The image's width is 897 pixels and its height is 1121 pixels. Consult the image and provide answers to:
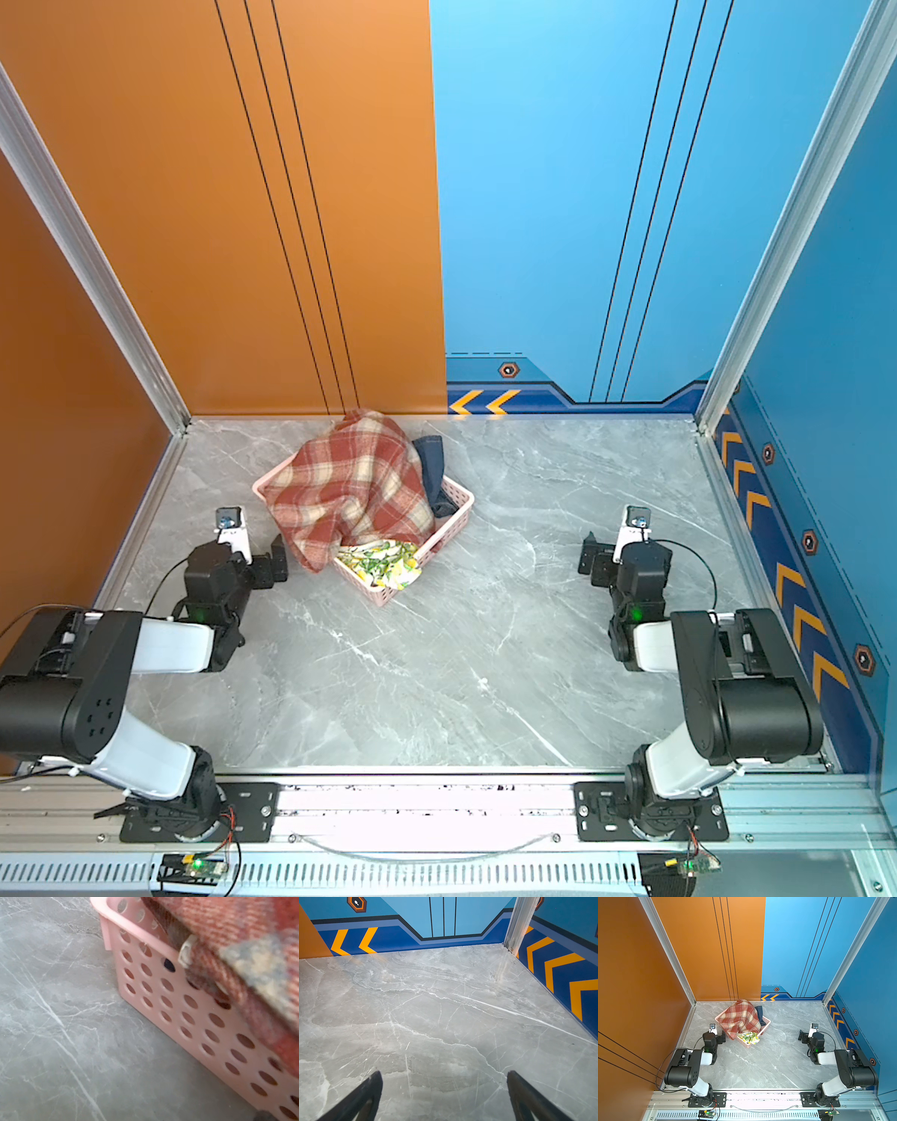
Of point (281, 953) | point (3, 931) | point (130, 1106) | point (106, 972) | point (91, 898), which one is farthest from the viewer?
point (3, 931)

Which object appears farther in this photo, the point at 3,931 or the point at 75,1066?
the point at 3,931

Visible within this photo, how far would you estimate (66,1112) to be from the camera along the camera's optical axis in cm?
17.1

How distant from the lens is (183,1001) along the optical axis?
6.07 inches

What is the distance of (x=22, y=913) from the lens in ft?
0.854

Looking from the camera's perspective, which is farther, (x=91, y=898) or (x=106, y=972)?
(x=106, y=972)

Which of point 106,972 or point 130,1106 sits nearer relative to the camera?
point 130,1106

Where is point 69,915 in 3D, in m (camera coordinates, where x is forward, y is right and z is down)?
(0.260, -0.077, -0.085)

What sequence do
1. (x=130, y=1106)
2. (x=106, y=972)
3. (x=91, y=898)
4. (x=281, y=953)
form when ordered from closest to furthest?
1. (x=281, y=953)
2. (x=91, y=898)
3. (x=130, y=1106)
4. (x=106, y=972)

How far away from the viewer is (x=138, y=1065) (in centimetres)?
18.8

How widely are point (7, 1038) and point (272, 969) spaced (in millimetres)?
176

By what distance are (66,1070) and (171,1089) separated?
0.066 meters

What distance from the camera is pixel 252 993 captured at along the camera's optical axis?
86mm

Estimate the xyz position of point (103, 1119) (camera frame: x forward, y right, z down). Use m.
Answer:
(0.171, -0.028, 0.057)

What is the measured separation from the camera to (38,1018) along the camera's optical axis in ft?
0.664

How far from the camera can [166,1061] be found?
19.0 cm

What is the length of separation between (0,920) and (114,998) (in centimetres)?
14.4

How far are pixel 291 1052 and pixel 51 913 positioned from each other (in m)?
0.243

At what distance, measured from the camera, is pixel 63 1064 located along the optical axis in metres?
0.186

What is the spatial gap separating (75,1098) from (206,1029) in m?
0.086

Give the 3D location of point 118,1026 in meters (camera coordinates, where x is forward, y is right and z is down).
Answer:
(0.202, -0.023, 0.010)

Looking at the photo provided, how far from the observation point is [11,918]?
0.844 ft
